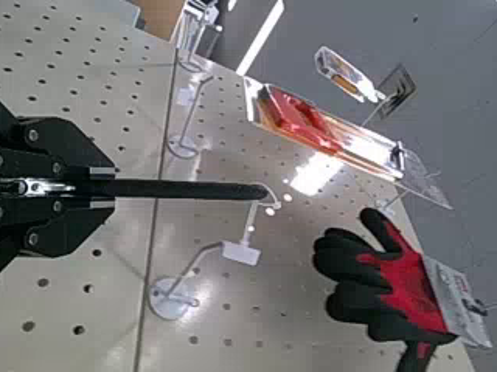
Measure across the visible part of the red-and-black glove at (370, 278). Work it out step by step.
True size ≈ 13.3 cm
Opposite edges: (325, 233), (436, 344)
Size in pixels = √((436 − 325)² + (344 − 233)²) = 157 px
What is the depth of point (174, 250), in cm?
29.2
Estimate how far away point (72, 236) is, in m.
0.118
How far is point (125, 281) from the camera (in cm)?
25.4
